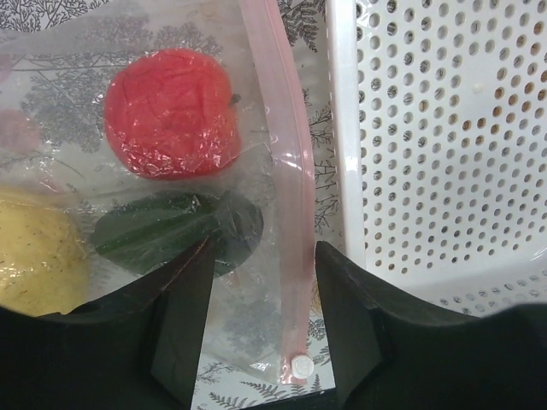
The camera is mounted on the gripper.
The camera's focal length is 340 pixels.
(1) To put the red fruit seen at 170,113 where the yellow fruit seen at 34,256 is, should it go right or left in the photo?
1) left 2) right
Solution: 1
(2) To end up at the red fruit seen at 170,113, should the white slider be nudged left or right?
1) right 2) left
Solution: 2
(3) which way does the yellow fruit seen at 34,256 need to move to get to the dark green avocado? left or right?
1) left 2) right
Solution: 2
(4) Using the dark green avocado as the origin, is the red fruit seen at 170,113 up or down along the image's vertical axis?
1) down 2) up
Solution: 2
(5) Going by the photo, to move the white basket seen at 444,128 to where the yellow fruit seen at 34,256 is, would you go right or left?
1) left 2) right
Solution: 1
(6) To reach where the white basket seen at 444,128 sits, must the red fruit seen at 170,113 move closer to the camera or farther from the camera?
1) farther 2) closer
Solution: 1
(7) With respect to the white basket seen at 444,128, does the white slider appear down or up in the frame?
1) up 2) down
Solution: 2
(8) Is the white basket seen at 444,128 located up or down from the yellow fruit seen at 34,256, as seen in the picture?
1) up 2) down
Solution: 1
